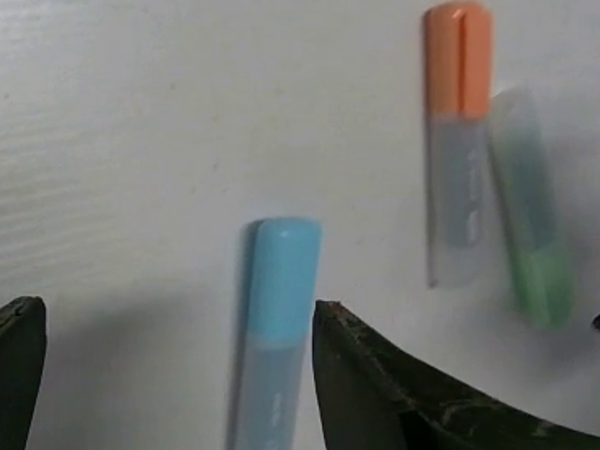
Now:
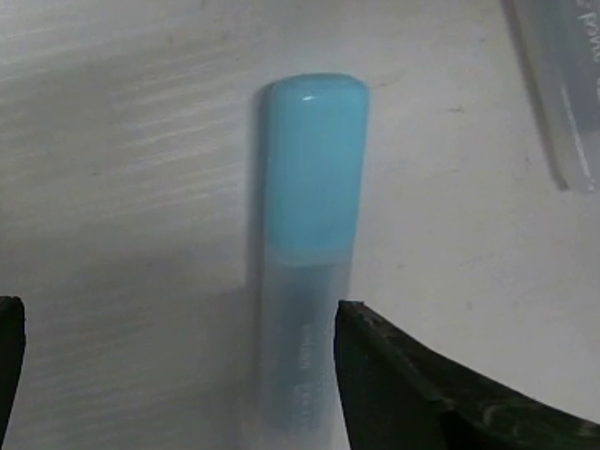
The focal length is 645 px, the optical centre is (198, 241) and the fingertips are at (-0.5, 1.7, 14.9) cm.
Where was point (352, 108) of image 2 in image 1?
[311, 240]
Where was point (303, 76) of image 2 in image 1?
[279, 218]
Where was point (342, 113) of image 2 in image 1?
[305, 243]
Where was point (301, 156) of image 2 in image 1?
[279, 271]
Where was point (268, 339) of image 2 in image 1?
[246, 407]
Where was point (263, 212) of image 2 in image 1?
[247, 310]
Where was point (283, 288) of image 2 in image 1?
[259, 366]
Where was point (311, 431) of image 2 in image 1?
out of view
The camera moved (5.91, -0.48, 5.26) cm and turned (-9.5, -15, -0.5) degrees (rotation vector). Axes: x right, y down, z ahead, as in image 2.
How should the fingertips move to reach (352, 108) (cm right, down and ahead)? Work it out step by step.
In image 1: (311, 240)
Lens distortion: small
Without the rotation = (311, 240) rotated by (9.5, 15, 0.5) degrees = (502, 128)
Disparity in x = 502 − 352 = 150 px
Pixels from centre = 502 − 198 = 304 px
Depth = (focal length × move right − pixels from centre × move ahead) / disparity = (645 × 5.91 − 304 × 5.26) / 150 = (3811.95 − 1599.04) / 150 = 2212.91 / 150 = 14.8 cm
Right of the camera = (x − centre x) × depth / focal length = (352 − 198) × 14.8 / 645 = 3.5 cm
Down from the camera = (y − centre y) × depth / focal length = (108 − 241) × 14.8 / 645 = -3.1 cm
Offset = (right, down, depth) − fingertips = (3.5, -3.1, 14.8) − (-0.5, 1.7, 14.9) = (4.0, -4.8, -0.1) cm
Would closing now pinch that exact spot? no
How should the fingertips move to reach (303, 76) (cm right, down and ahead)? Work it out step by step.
In image 1: (279, 218)
Lens distortion: small
Without the rotation = (279, 218) rotated by (9.5, 15, 0.5) degrees = (466, 105)
Disparity in x = 466 − 303 = 163 px
Pixels from centre = 466 − 198 = 268 px
Depth = (focal length × move right − pixels from centre × move ahead) / disparity = (645 × 5.91 − 268 × 5.26) / 163 = (3811.95 − 1409.68) / 163 = 2402.27 / 163 = 14.7 cm
Right of the camera = (x − centre x) × depth / focal length = (303 − 198) × 14.7 / 645 = 2.4 cm
Down from the camera = (y − centre y) × depth / focal length = (76 − 241) × 14.7 / 645 = -3.8 cm
Offset = (right, down, depth) − fingertips = (2.4, -3.8, 14.7) − (-0.5, 1.7, 14.9) = (2.9, -5.5, -0.2) cm
Would closing now pinch that exact spot? no
